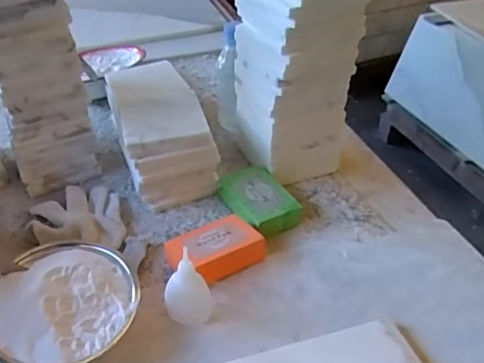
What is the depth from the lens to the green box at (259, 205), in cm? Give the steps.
Opposite edges: (231, 173), (288, 229)
True size parallel to the image plane ~ 9.7 cm
Apparent size = sqrt((288 - 231)**2 + (229 - 173)**2) = 80 px
Focal length ~ 510 px
Distance = focal length * true size / apparent size = 510 * 9.7 / 80 = 61.8 cm
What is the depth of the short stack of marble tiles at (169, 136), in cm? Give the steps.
Opposite edges: (139, 65), (186, 203)
True size parallel to the image plane ~ 20.0 cm
Apparent size = sqrt((186 - 139)**2 + (203 - 65)**2) = 146 px
Distance = focal length * true size / apparent size = 510 * 20.0 / 146 = 69.9 cm
